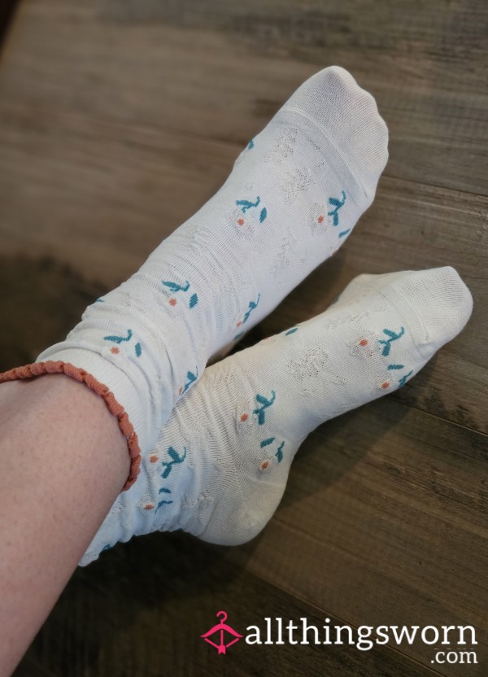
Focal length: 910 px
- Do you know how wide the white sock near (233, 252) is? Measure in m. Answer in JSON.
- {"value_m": 0.08}
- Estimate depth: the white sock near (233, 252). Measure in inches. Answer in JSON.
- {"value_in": 22}
